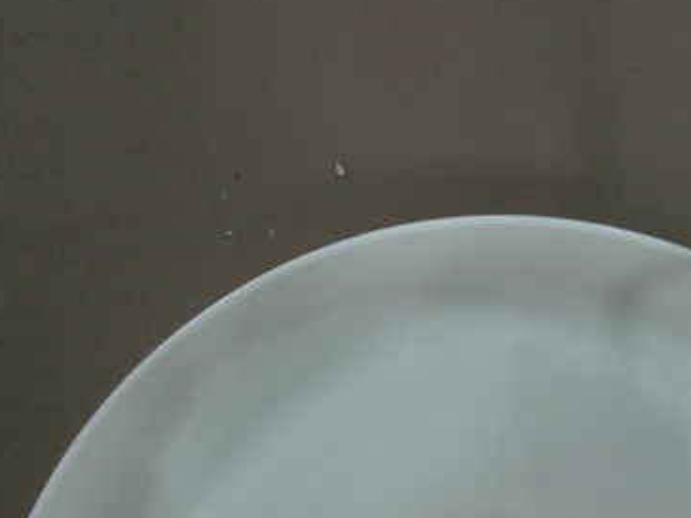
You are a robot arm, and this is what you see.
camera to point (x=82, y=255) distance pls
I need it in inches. 7.4 inches.
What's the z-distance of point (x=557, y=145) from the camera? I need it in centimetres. 17.9 centimetres.
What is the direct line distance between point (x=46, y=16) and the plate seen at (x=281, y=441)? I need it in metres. 0.105 metres.
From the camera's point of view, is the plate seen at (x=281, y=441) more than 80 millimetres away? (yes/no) Yes.
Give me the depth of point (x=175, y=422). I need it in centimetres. 16.7 centimetres.
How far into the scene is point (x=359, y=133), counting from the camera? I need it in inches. 7.2 inches.
